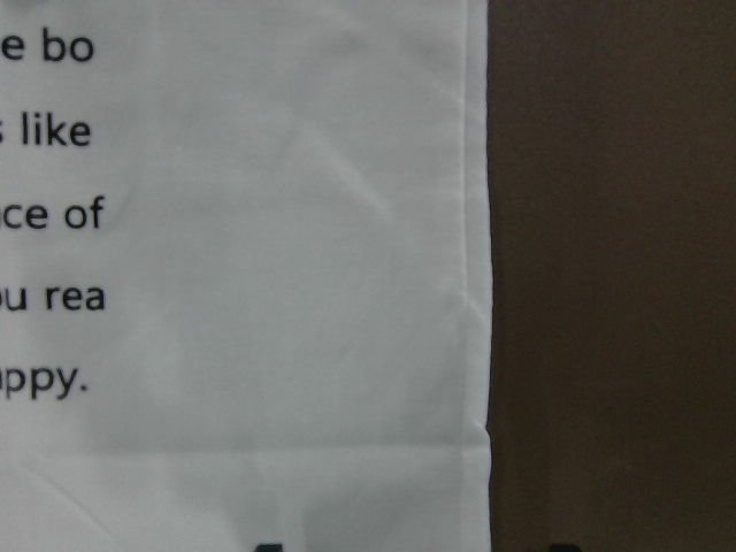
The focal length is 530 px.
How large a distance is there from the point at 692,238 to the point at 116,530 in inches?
7.24

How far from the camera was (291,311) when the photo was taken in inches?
5.87

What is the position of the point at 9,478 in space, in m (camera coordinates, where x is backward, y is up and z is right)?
(-0.153, -0.059, -0.104)

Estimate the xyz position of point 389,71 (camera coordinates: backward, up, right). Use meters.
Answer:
(-0.145, 0.055, 0.005)

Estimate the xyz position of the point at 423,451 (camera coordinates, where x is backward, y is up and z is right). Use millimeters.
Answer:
(-152, -51, 15)

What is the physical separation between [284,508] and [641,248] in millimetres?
125

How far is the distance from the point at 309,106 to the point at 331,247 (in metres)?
0.039

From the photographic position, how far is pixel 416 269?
0.148m

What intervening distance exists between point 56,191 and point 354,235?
0.274ft

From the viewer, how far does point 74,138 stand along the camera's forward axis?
146 millimetres

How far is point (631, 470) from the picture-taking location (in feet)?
0.500

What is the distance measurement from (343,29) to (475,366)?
3.93 inches

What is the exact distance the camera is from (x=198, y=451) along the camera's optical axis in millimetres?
152

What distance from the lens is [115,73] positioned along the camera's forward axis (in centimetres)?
14.5

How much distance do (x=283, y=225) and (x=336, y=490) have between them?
77mm

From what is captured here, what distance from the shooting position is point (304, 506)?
15.3cm

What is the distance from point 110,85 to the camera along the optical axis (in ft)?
0.477

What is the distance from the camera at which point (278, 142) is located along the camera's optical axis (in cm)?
14.6
